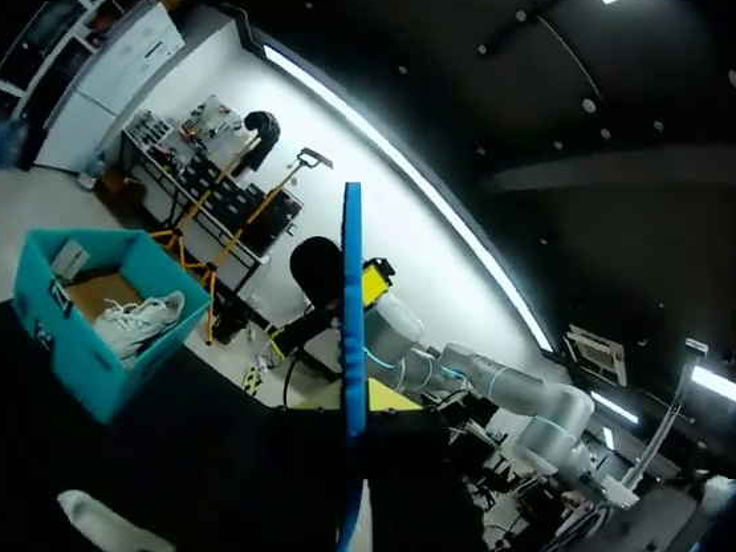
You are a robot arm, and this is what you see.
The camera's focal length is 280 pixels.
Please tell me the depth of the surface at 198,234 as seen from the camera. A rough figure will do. Maybe 106 inches.
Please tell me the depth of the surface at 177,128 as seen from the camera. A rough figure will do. Maybe 97 inches.
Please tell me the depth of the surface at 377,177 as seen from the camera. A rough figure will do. Maybe 126 inches.
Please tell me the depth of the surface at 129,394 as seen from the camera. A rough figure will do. Maybe 12 inches.
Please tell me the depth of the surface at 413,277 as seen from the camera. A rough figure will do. Maybe 137 inches.
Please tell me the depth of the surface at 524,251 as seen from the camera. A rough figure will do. Maybe 141 inches.
